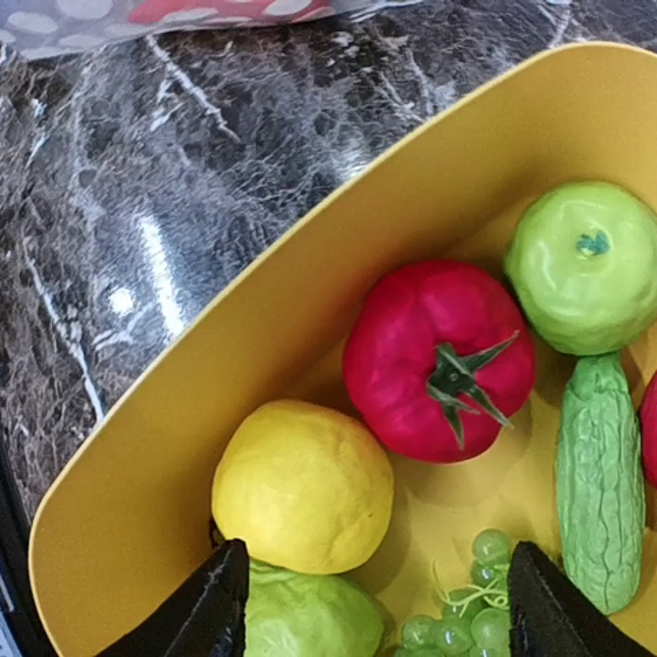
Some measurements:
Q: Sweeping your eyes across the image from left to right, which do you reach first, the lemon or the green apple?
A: the lemon
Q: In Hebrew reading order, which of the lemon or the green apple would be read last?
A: the lemon
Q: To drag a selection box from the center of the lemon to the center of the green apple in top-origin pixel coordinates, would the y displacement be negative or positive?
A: negative
